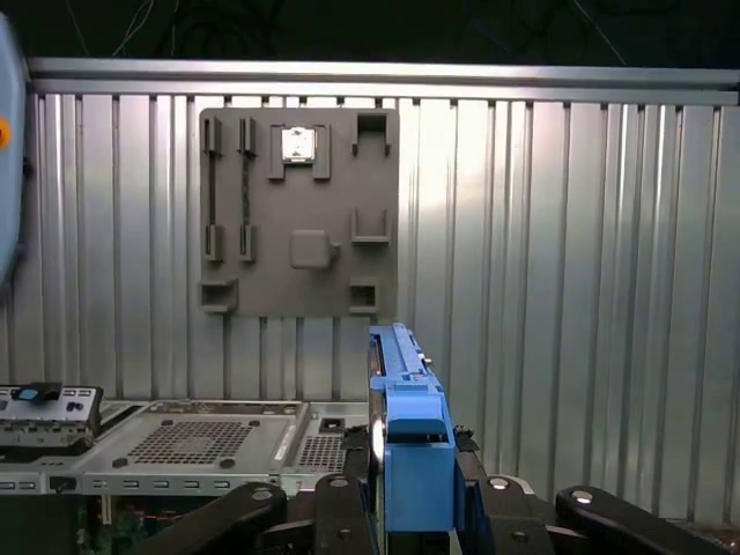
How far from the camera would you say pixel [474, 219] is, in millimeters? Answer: It's about 485 mm away.
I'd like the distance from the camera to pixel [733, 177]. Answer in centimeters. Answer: I'd say 48.2 cm.
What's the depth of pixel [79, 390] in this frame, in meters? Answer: Approximately 0.373 m.
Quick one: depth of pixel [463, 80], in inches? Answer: 18.8 in from the camera.
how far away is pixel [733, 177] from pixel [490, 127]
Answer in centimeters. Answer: Roughly 26.5 cm.
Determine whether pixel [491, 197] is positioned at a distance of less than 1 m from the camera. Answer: yes
